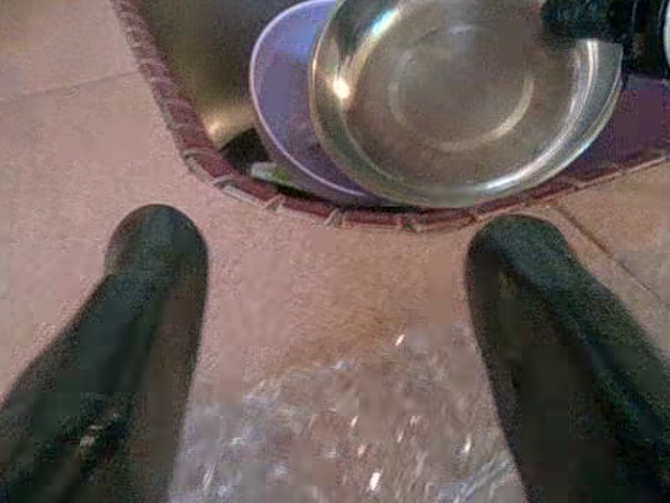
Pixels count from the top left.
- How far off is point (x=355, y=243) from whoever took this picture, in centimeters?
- around 17.8 cm
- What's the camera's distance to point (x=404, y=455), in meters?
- around 0.131 m
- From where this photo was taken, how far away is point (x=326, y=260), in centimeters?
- around 17.3 cm
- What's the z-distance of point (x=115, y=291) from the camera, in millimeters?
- around 73 mm
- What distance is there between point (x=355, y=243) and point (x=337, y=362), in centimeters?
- around 4.4 cm
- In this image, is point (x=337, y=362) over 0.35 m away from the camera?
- no
